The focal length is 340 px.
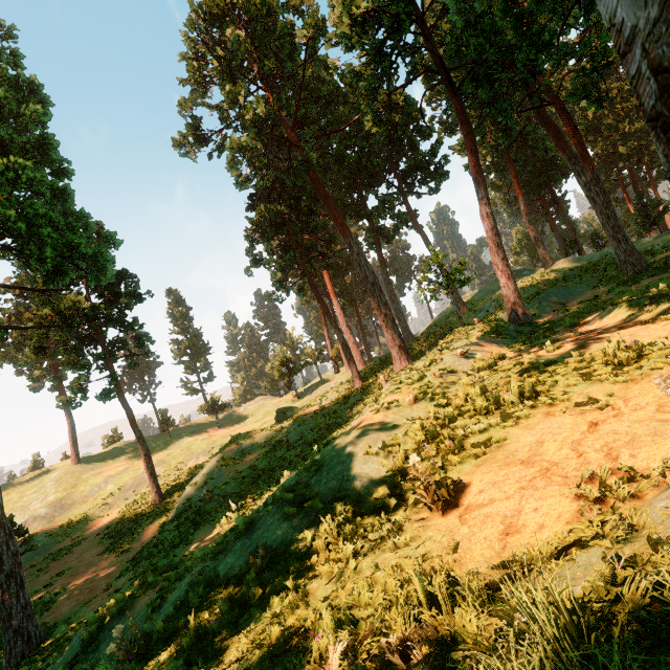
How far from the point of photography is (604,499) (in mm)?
3186

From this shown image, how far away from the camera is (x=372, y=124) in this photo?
67.1 feet

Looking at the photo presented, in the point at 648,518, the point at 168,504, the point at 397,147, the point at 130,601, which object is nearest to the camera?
the point at 648,518

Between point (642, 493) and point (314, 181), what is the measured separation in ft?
85.5

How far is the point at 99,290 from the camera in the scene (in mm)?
28047

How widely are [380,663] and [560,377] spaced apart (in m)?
6.59

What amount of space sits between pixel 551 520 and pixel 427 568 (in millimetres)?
1296

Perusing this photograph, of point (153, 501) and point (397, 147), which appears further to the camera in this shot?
point (397, 147)

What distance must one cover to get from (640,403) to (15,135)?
22.7 meters

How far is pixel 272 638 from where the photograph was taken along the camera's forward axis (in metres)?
3.64

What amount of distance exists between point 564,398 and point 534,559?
4219mm

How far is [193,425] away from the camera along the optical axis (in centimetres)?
5503

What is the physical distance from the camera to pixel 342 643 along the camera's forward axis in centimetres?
288

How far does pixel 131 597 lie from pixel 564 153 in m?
36.8

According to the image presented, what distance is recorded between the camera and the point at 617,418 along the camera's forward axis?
15.5ft

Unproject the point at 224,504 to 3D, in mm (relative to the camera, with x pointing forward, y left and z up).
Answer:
(16906, 5574, -8532)

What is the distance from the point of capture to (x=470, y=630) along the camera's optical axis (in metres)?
2.02

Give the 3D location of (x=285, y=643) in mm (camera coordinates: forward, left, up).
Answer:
(3455, 513, -3180)

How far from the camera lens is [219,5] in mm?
20594

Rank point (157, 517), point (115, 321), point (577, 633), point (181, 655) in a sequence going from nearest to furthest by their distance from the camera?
point (577, 633) → point (181, 655) → point (157, 517) → point (115, 321)

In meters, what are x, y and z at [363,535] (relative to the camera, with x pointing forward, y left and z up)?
(4.86, -0.42, -2.91)

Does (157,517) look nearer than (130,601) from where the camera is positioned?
No

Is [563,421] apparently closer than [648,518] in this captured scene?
No
